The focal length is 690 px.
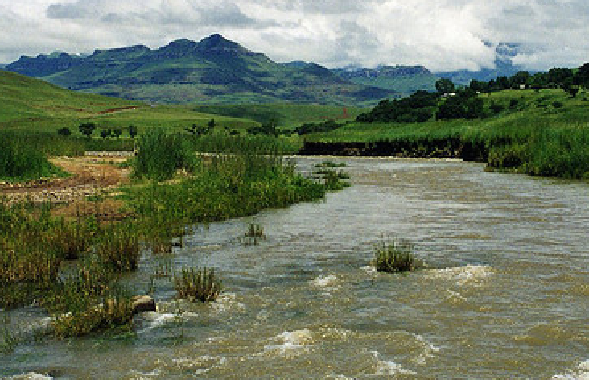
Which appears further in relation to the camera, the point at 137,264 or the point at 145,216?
the point at 145,216

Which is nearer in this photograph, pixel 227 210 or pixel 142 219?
pixel 142 219

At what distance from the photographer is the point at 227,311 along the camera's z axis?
37.5ft

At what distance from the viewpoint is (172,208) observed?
22.5 m

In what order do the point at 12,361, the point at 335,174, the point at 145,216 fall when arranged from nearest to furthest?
the point at 12,361 < the point at 145,216 < the point at 335,174

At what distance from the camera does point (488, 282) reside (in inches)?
528

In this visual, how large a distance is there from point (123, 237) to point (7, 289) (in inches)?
129

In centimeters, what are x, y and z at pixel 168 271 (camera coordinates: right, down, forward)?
(-262, 167, 1432)

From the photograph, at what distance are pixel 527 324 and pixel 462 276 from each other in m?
3.22

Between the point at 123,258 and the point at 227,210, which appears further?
the point at 227,210

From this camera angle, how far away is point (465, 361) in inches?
358

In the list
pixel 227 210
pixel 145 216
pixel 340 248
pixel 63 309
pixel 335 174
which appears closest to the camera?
pixel 63 309

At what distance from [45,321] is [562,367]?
7366 mm

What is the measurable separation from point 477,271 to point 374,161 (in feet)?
176

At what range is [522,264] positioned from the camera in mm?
15062

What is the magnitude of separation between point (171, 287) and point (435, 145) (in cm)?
6106

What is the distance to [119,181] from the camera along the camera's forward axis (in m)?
31.5

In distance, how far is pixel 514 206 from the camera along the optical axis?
25705mm

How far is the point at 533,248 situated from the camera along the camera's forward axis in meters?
17.0

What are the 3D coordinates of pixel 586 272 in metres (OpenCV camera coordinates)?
(5.76, 1.62, 14.12)

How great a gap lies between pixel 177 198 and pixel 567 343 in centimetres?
1643

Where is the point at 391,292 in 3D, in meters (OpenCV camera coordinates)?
(1.74, 1.82, 12.67)

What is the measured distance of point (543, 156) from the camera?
41002 mm
